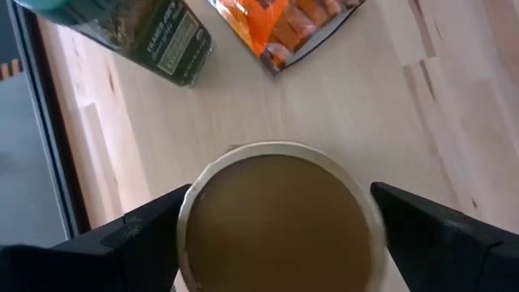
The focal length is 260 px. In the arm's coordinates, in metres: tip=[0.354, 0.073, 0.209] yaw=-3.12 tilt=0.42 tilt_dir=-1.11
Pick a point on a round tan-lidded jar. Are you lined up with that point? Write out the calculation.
Round tan-lidded jar: pixel (280, 223)
Where the gripper would land: (285, 194)
Offset right in the picture: about 0.001 m
Offset up in the picture: about -0.005 m
Picture right, in the arm's axes = (cos(yaw), sin(yaw)) = (cos(-3.12), sin(-3.12)) = (-1.000, -0.022)
Picture up, in the arm's axes = (-sin(yaw), cos(yaw)) = (0.022, -1.000)
Move = offset right * picture right + offset up * picture up = 0.001 * (-1.000, -0.022) + (-0.005) * (0.022, -1.000) = (-0.001, 0.005) m
New position = tip + move = (0.354, 0.073) + (-0.001, 0.005) = (0.353, 0.078) m
Distance to move = sqrt((-0.001)^2 + 0.005^2) = 0.005 m
Lined up (within 0.02 m)? 0.005 < 0.02, so yes
